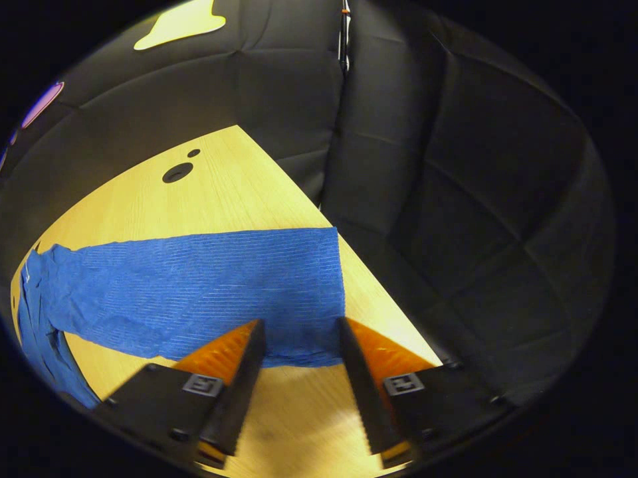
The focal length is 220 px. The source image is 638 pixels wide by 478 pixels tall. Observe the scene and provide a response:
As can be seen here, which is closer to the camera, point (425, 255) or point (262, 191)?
point (262, 191)

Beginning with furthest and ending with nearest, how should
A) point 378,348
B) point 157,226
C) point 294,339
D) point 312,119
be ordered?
point 312,119, point 157,226, point 294,339, point 378,348

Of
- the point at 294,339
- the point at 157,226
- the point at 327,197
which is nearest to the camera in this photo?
the point at 294,339

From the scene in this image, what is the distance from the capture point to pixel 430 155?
40.6 centimetres

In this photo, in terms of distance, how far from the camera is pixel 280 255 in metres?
0.175

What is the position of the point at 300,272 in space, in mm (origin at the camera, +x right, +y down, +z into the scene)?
(-15, 30, 166)

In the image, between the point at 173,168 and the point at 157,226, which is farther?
the point at 173,168

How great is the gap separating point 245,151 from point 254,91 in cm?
19.8

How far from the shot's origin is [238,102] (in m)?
0.337

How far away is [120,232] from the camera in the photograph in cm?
19.0

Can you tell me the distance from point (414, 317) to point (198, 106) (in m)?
0.876

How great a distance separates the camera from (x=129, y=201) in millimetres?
236

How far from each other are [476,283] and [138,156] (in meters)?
0.905

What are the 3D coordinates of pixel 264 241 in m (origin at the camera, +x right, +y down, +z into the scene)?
(-0.048, 0.003, 0.183)

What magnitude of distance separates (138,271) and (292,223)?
0.171 metres

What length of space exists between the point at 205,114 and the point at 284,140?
0.719 ft

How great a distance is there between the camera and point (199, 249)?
17.7 centimetres

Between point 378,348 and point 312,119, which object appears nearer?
point 378,348

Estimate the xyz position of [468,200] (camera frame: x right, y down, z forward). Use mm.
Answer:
(339, -100, 384)

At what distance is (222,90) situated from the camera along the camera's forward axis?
0.291m

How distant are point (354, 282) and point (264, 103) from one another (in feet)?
1.484

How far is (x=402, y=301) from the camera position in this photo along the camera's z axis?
0.636m

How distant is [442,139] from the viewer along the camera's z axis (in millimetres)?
355
